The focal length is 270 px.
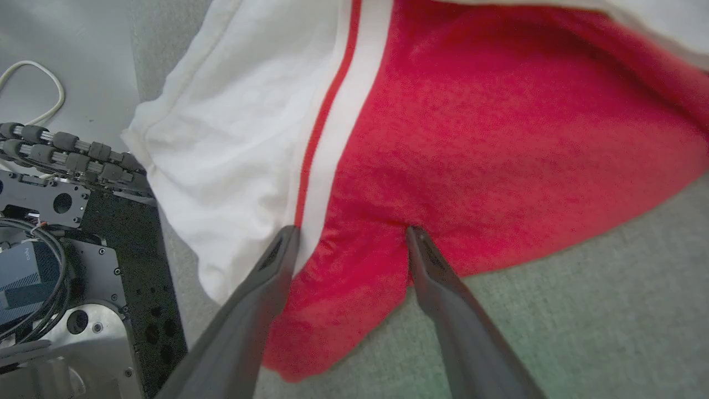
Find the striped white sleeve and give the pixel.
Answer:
(232, 127)

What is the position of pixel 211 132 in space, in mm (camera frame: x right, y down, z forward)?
(-72, -43, 134)

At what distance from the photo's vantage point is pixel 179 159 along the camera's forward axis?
13.6 centimetres

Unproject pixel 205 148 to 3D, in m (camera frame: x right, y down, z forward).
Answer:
(-0.074, -0.035, 0.133)

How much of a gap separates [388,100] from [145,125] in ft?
0.44

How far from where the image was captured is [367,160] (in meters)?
0.10

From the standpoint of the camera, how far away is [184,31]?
0.516 ft

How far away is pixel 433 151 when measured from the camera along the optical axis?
0.09m

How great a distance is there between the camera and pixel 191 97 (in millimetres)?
140

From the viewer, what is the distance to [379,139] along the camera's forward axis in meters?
0.10

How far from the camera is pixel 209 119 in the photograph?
136 mm

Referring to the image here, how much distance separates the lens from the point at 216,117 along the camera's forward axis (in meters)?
0.13
